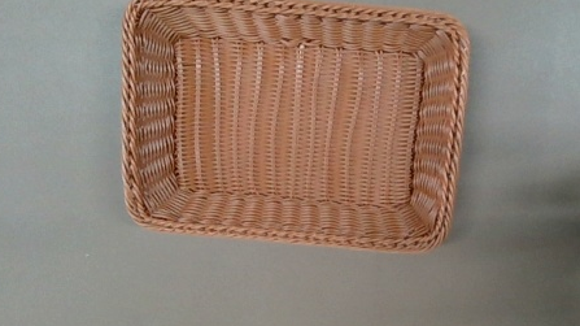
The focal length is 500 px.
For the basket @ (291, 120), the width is 24.1 cm.
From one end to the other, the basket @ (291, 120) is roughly 34.1 cm.
